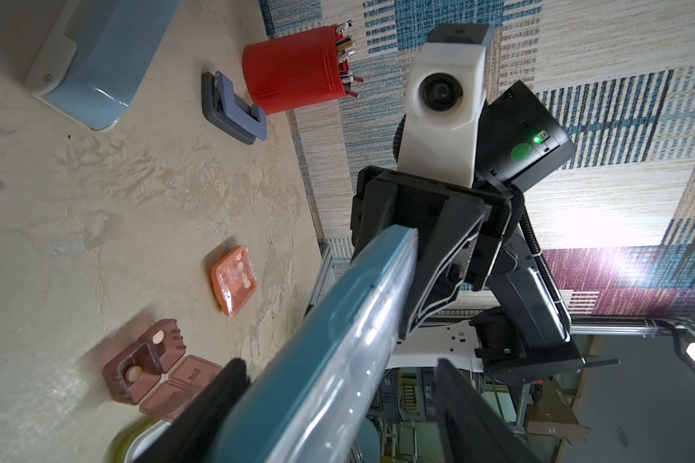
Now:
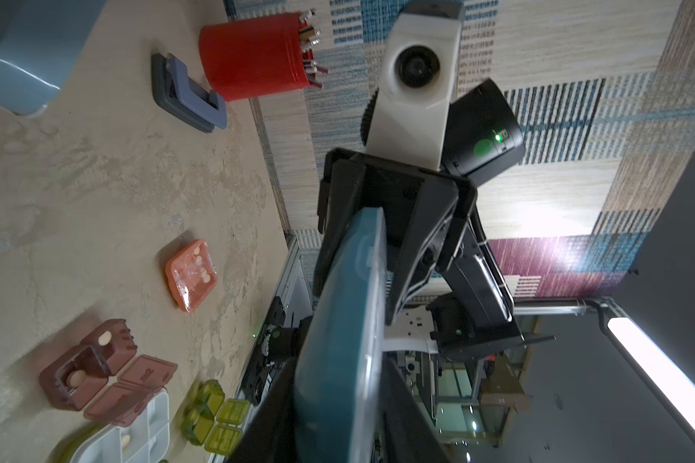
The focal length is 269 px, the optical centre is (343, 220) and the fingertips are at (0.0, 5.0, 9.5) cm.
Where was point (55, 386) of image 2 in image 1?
[116, 379]
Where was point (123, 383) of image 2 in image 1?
[173, 381]
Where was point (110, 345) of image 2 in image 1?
[162, 344]
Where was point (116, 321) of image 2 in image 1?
[168, 321]
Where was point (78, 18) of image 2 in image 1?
[145, 42]
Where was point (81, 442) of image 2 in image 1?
[137, 435]
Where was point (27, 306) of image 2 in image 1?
[95, 303]
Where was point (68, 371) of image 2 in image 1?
[127, 366]
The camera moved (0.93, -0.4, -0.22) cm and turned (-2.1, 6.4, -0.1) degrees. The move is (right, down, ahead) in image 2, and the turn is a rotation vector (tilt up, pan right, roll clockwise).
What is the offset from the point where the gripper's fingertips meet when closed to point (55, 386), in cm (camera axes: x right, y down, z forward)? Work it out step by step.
In image 1: (116, 379)
Lens distortion: small
Without the rotation = (116, 379) rotated by (2.1, -6.4, 0.1) degrees = (65, 382)
Shift in x = 65 - 55 = 10 px
Pixels from centre = 65 - 343 = -278 px
Depth = (focal length · move right - pixels from centre · move ahead) / shift = (269 · 0.93 - (-278) · (-0.22)) / 10 = (250.17 - 61.16) / 10 = 189.01 / 10 = 18.9 cm
Right of the camera ≈ -20.3 cm
Down from the camera ≈ 11.0 cm
From the fingertips = (right, down, depth) - fingertips = (-20.3, 11.0, 18.9) - (0.0, 5.0, 9.5) = (-20.3, 6.0, 9.4) cm
Is that point where the fingertips would close? no
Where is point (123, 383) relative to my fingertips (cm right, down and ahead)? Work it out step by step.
In image 1: (173, 381)
Lens distortion: small
Without the rotation = (173, 381) rotated by (2.1, -6.4, 0.1) degrees = (132, 380)
Shift in x = 132 - 123 = 9 px, too small to triangulate
Depth by eye ≈ 22.1 cm
Right of the camera ≈ -18.1 cm
Down from the camera ≈ 12.6 cm
From the fingertips = (right, down, depth) - fingertips = (-18.1, 12.6, 22.1) - (0.0, 5.0, 9.5) = (-18.1, 7.6, 12.6) cm
Is that point where the fingertips would close? no
